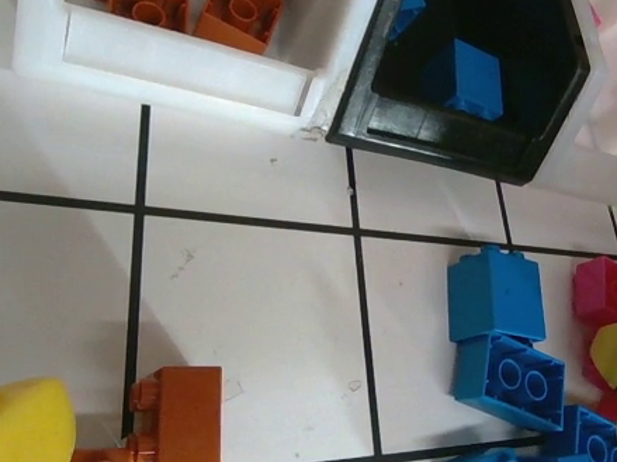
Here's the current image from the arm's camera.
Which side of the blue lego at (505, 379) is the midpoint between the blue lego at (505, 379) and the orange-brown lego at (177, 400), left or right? left
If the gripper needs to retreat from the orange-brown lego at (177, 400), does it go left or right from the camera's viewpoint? right
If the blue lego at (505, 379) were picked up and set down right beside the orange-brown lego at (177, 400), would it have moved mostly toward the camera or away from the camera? toward the camera
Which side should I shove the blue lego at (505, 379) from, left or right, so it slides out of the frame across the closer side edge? left
